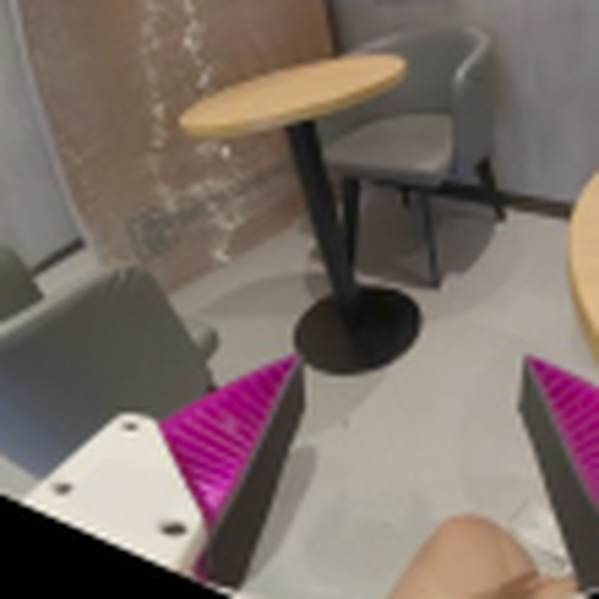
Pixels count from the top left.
<question>Please verify whether the lens is less than 1.9 metres from the surface at column 117, row 62.
A) Yes
B) No</question>
<answer>A) Yes</answer>
<question>Between the surface at column 394, row 291 and the surface at column 443, row 193, what's closest to the camera?
A) the surface at column 443, row 193
B) the surface at column 394, row 291</question>
<answer>B) the surface at column 394, row 291</answer>
<question>What's the z-distance of the surface at column 106, row 95 from the camera?
A) 1.49 metres
B) 4.61 metres
C) 3.16 metres
D) 2.17 metres</question>
<answer>A) 1.49 metres</answer>
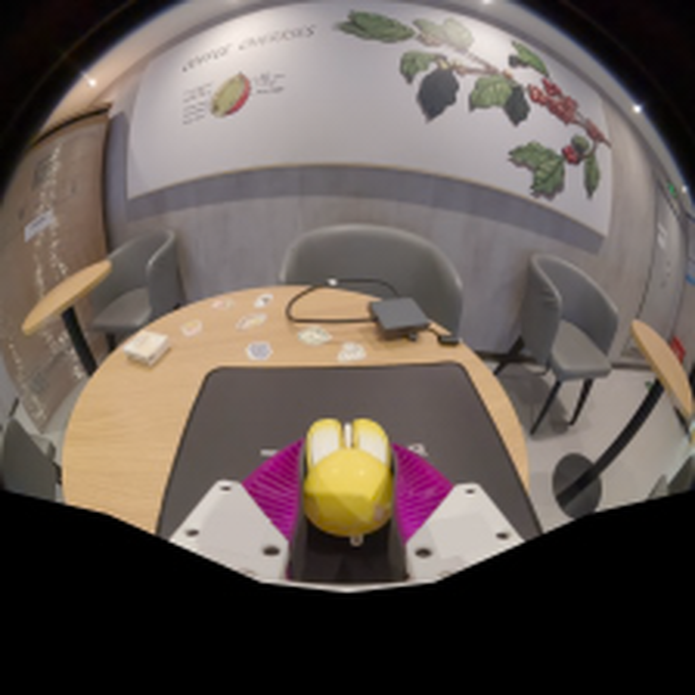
<question>Please verify whether the lens is less than 0.4 metres from the surface at column 203, row 138.
A) No
B) Yes</question>
<answer>A) No</answer>
<question>Between the surface at column 203, row 386 and the surface at column 460, row 358, what's closest to the camera?
A) the surface at column 203, row 386
B) the surface at column 460, row 358</question>
<answer>A) the surface at column 203, row 386</answer>
<question>What's the z-distance of the surface at column 224, row 364 from the camera?
A) 0.30 metres
B) 0.43 metres</question>
<answer>A) 0.30 metres</answer>
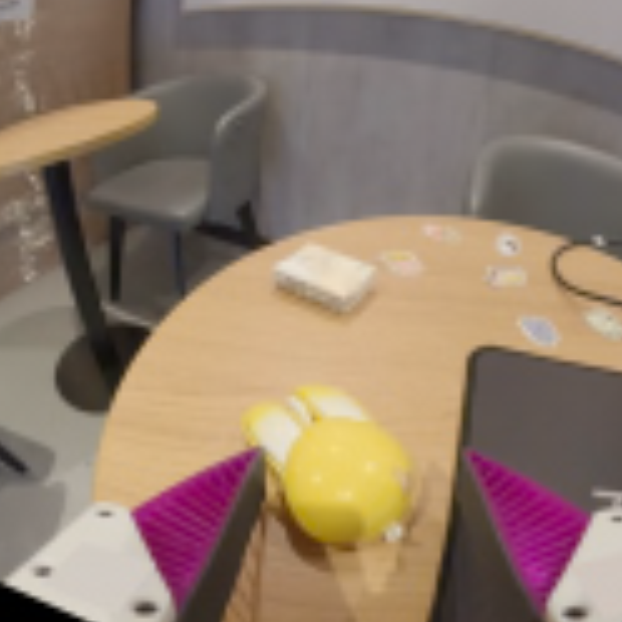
<question>Please verify whether the lens is less than 3 metres from the surface at column 423, row 147.
A) No
B) Yes</question>
<answer>B) Yes</answer>
<question>Between the surface at column 519, row 97 and the surface at column 428, row 193, what's closest to the camera?
A) the surface at column 428, row 193
B) the surface at column 519, row 97</question>
<answer>B) the surface at column 519, row 97</answer>
<question>What's the z-distance of the surface at column 413, row 92 from the camera?
A) 5.16 metres
B) 2.51 metres
C) 1.22 metres
D) 10.60 metres</question>
<answer>C) 1.22 metres</answer>
